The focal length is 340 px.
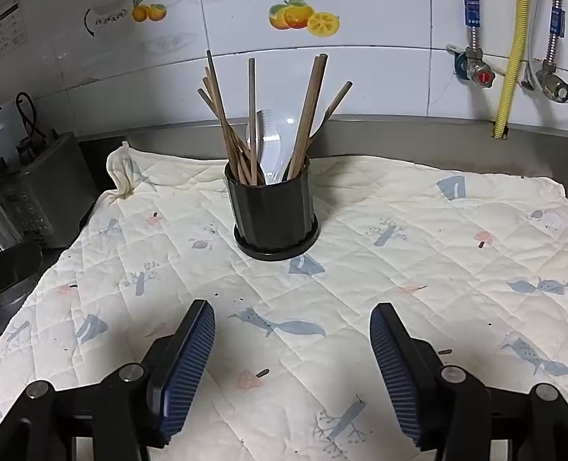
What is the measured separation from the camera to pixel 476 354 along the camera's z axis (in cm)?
27.9

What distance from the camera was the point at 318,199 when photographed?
511 millimetres

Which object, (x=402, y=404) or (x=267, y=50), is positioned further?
(x=267, y=50)

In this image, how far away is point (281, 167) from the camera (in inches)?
15.92

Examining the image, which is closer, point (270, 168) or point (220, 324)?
point (220, 324)

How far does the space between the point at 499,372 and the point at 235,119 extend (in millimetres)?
500

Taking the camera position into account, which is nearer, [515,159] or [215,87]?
[215,87]

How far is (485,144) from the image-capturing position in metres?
0.444

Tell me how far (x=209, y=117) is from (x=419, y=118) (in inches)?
13.27

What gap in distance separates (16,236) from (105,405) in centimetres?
51.9

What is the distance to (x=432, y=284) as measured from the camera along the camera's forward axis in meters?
0.361

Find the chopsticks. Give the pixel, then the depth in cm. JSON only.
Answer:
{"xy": [252, 119], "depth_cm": 40.8}

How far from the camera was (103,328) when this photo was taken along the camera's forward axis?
0.356 metres

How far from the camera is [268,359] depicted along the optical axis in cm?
31.6

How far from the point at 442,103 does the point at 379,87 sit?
10.3cm

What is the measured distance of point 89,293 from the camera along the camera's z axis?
40.2 cm

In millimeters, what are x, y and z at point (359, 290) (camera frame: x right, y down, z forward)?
(86, 68, 371)

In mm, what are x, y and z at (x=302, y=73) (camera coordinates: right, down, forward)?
(26, -231, 456)
